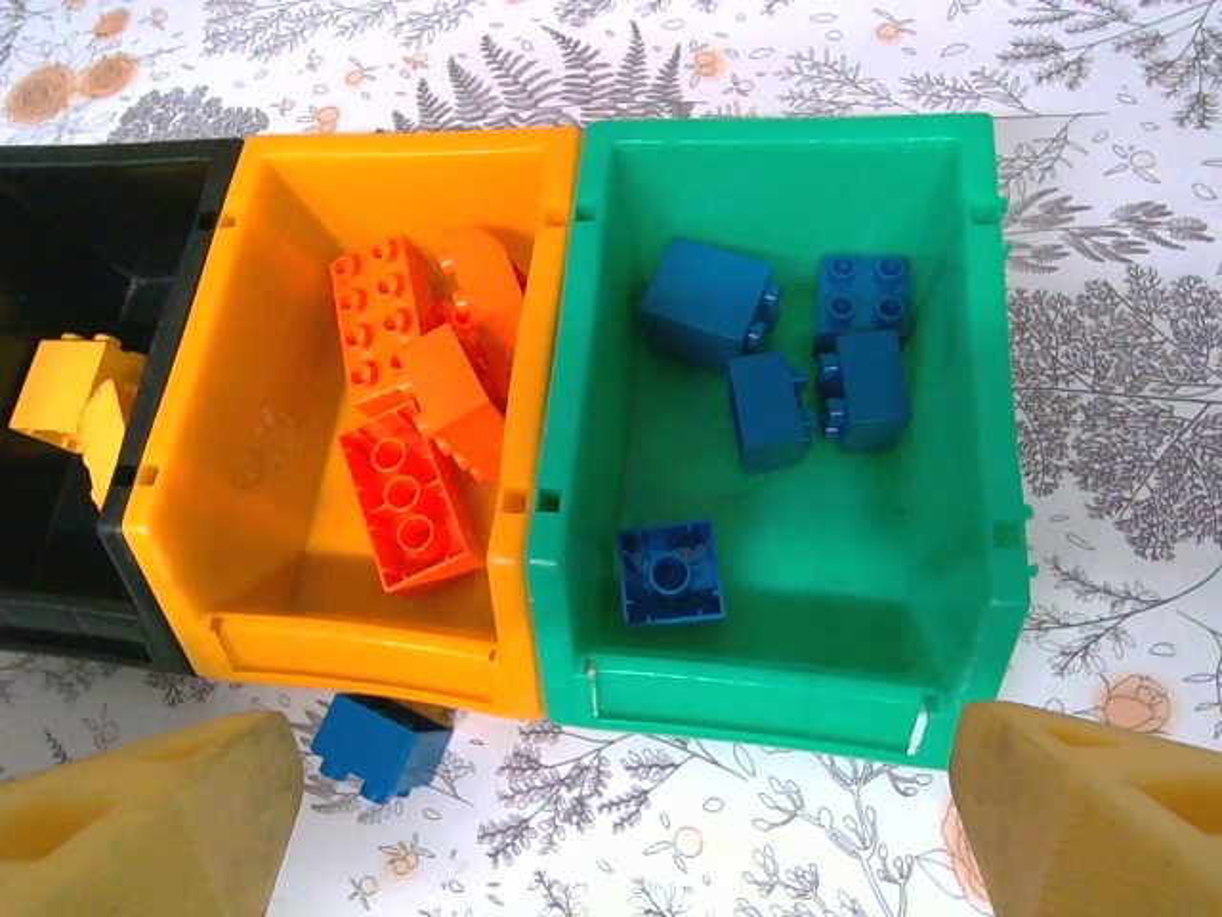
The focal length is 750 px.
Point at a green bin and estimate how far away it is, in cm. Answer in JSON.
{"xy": [917, 556], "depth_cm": 23.7}
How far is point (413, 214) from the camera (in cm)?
26.8
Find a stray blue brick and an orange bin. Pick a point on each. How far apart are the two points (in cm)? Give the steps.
Stray blue brick: pixel (380, 742), depth ≈ 23.1 cm
Orange bin: pixel (268, 480), depth ≈ 26.0 cm
Gap in the image plane ≈ 9.4 cm
Depth gap = 26.0 - 23.1 = 2.9 cm
Total distance = √(gap in the image plane² + depth gap²) = √(9.4² + 2.9²) = 9.8 cm
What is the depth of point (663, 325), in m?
0.262
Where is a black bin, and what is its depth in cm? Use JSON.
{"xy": [98, 251], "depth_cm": 32.3}
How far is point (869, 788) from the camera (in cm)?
23.2
